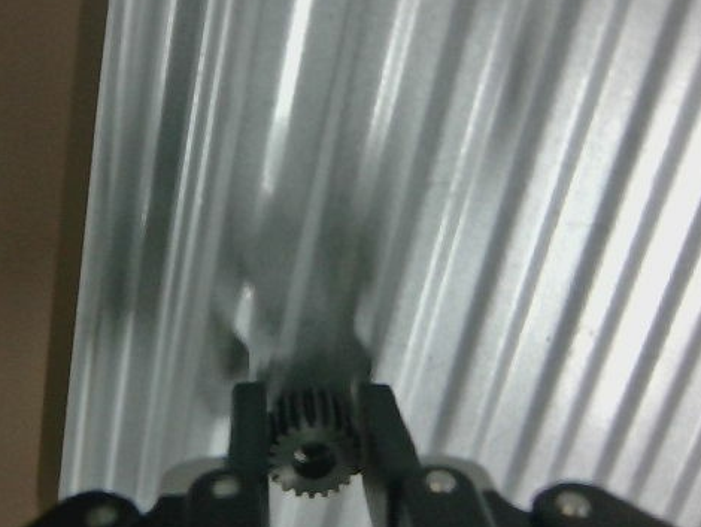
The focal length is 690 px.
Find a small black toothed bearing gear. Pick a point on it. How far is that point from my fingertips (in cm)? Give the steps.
Where the fingertips would meet: pixel (312, 427), depth ≈ 16.0 cm
Small black toothed bearing gear: pixel (315, 445), depth ≈ 15.3 cm
Forward = object depth - fingertip depth = 15.3 - 16.0 = -0.7 cm
Right of the fingertips ≈ 0.0 cm
Down from the fingertips ≈ 0.1 cm
Straight-line distance = √(forward² + right² + down²) = √((-0.7)² + 0.0² + 0.1²) = 0.7 cm
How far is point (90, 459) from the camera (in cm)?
16.8
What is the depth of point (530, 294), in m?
0.152
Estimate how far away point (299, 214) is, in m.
0.148
